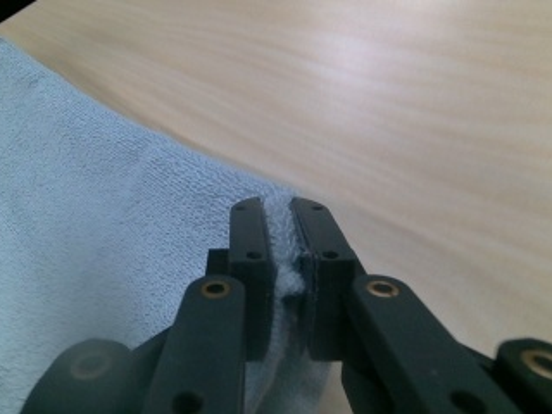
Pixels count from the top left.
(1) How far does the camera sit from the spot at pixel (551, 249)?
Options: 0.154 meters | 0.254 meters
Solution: 0.154 meters
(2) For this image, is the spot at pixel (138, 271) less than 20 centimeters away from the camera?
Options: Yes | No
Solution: Yes
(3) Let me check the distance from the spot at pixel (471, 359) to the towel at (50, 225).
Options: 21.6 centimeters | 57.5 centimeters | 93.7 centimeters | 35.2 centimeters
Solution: 21.6 centimeters
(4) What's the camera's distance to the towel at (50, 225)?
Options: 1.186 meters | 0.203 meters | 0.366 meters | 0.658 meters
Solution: 0.203 meters
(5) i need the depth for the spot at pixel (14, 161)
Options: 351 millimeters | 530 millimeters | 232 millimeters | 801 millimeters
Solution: 232 millimeters
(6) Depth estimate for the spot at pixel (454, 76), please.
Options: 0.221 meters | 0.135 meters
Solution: 0.221 meters
